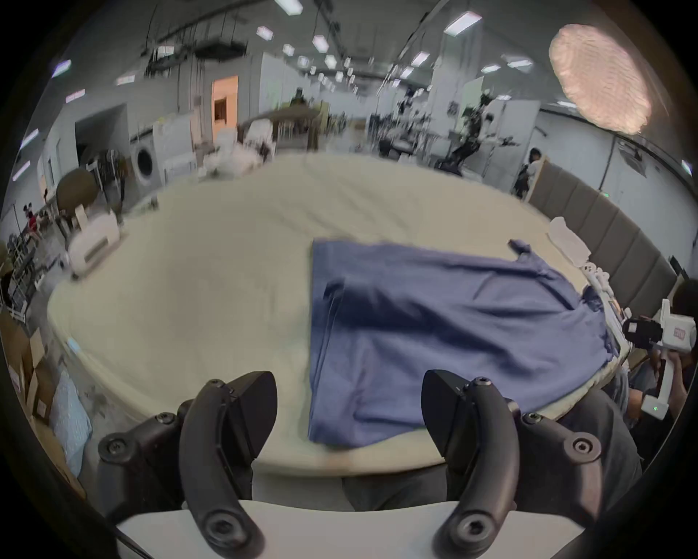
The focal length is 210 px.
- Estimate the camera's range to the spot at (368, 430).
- 6 inches, roughly.
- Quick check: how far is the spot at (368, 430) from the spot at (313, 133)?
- Roughly 58 inches.
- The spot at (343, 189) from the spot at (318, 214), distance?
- I'd say 7 inches.
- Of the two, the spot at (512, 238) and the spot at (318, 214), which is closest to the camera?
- That would be the spot at (318, 214).
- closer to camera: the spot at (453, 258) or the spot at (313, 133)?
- the spot at (453, 258)
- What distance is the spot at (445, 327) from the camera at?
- Around 8 inches.
